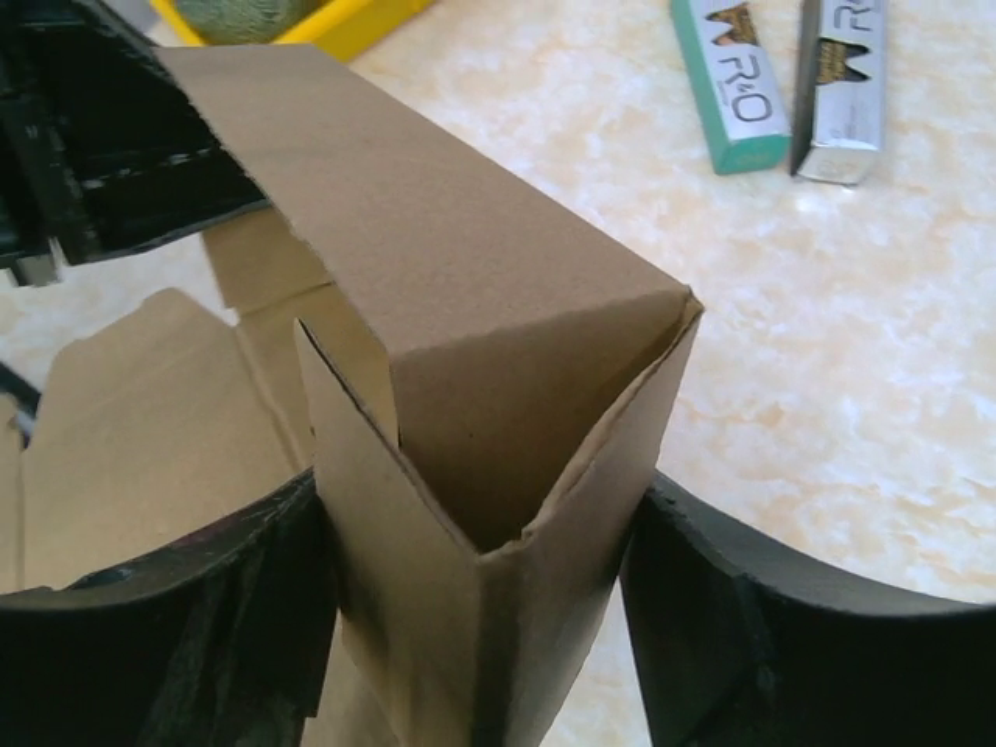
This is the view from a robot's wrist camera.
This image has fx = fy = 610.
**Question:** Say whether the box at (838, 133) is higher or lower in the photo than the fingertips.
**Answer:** In the photo, the box at (838, 133) appears higher than the fingertips.

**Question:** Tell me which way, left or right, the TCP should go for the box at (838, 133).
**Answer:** Hmm, right.

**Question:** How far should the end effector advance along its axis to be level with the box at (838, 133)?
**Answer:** Close to 13.2 in.

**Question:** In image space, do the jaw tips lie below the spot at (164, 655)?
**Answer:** No.

